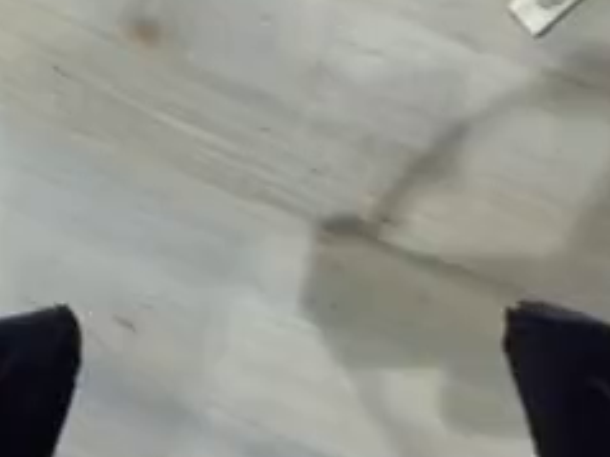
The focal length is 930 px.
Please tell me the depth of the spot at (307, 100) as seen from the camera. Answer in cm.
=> Looks like 39.3 cm.
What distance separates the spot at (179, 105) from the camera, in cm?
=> The camera is 40.6 cm from the spot at (179, 105).
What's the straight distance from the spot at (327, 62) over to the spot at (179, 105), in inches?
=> roughly 2.7 in
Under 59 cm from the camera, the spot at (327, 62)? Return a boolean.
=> True
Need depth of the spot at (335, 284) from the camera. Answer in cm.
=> Roughly 40.0 cm.
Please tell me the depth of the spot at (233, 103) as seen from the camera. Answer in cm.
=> Maybe 40.0 cm.
